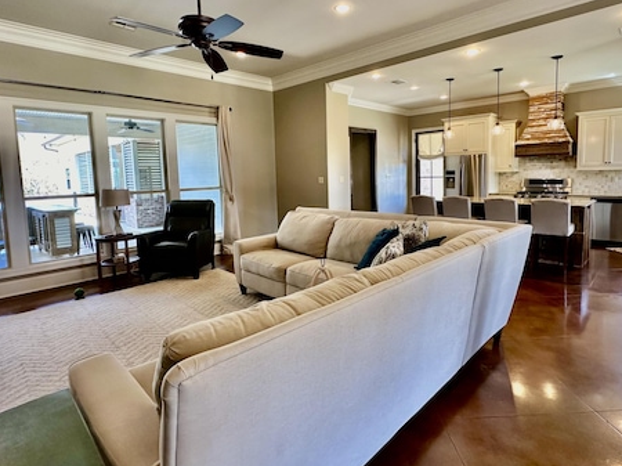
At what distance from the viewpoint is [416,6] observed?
11.3ft

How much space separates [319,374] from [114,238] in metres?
4.17

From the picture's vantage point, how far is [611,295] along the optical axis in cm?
358

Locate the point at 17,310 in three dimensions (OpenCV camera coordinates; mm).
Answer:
(-2934, 754, 3804)

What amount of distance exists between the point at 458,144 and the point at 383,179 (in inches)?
70.1

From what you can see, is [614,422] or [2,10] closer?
[614,422]

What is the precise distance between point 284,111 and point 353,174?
8.98 feet

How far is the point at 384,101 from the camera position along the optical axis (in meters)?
7.40

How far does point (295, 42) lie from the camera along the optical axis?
4.42m

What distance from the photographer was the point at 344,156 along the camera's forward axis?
19.5 feet

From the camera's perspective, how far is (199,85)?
212 inches

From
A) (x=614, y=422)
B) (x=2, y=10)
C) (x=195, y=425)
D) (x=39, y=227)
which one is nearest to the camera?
(x=195, y=425)

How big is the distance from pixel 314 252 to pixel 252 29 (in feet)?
8.81

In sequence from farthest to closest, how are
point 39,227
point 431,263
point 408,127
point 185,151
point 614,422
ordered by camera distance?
point 408,127 → point 185,151 → point 39,227 → point 614,422 → point 431,263

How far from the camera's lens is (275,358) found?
95 cm

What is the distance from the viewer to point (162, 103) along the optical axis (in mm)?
5096

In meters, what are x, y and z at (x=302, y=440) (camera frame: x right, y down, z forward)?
(-0.02, 0.62, 1.14)

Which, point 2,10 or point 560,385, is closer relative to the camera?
point 560,385

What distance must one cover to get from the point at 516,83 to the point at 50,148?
280 inches

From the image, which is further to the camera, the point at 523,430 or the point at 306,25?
the point at 306,25

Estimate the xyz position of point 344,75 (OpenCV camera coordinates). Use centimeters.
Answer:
(52, -239, 518)

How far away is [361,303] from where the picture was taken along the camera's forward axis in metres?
1.19

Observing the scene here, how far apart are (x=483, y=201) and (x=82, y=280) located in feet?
17.8
